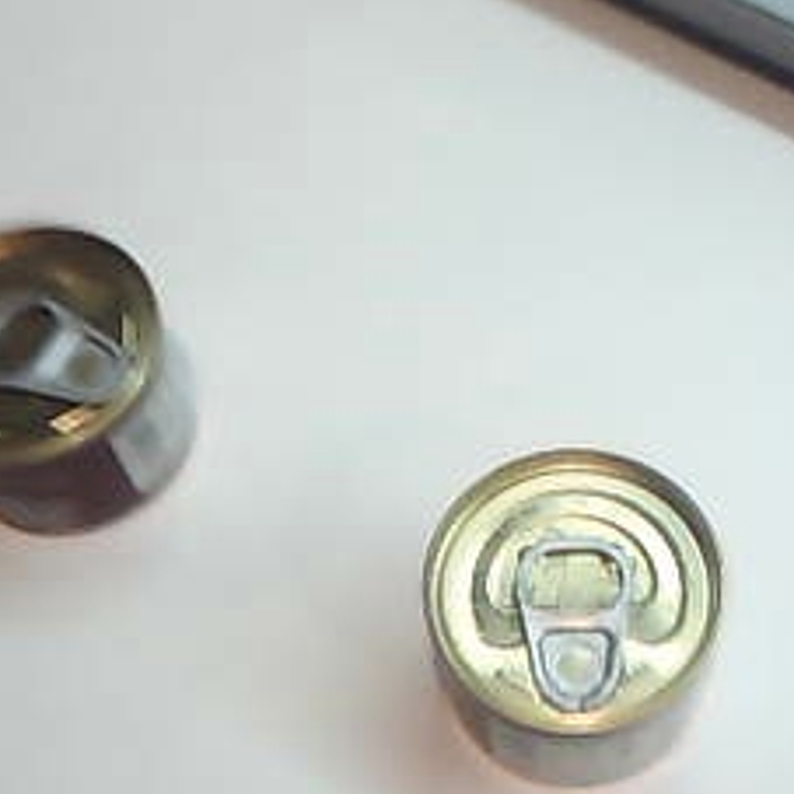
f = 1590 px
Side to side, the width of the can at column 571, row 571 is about 5.2 cm.
